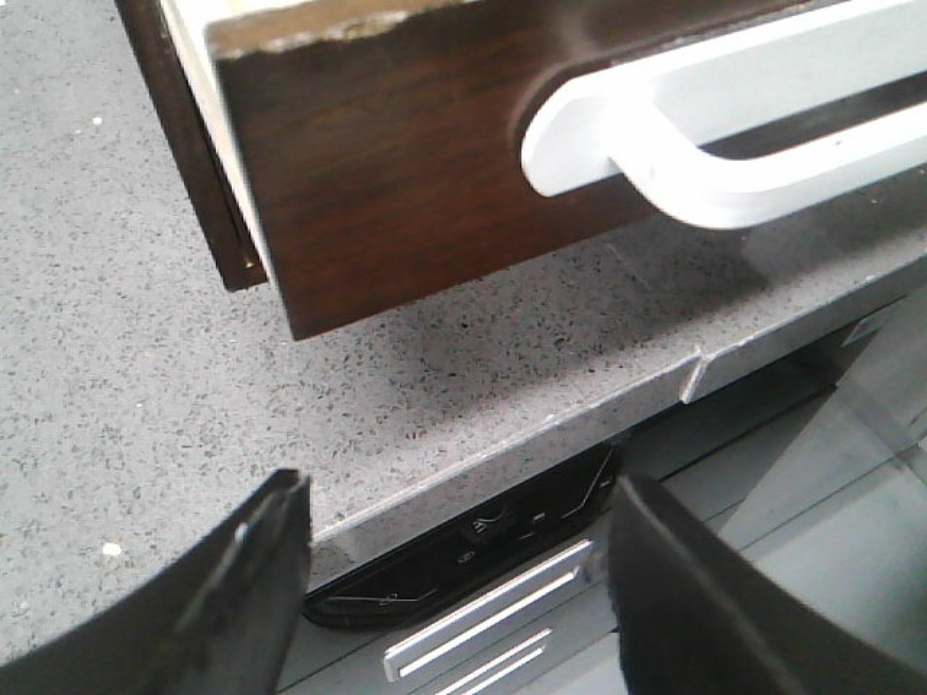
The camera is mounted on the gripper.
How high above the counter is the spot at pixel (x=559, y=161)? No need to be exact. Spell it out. one hundred forty-nine millimetres
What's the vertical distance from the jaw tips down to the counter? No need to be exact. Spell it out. one hundred thirty-eight millimetres
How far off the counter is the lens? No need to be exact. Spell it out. two hundred fifty millimetres
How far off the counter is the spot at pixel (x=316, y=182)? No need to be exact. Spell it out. one hundred fifty-nine millimetres
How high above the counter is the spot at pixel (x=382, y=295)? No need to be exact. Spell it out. one hundred twenty millimetres
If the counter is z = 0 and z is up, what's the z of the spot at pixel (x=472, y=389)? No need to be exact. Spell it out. zero millimetres
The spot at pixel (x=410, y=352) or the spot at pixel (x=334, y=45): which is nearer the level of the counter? the spot at pixel (x=410, y=352)
